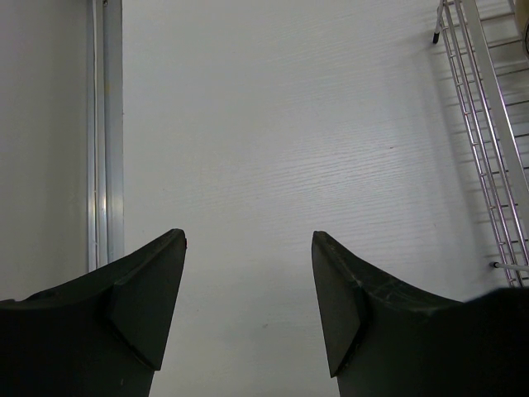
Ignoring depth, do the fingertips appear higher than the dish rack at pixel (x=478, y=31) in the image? no
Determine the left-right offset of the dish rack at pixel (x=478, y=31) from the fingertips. 15.7 cm to the right
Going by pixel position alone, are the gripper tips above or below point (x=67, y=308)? above
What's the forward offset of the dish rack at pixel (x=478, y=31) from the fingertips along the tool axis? 15.2 cm
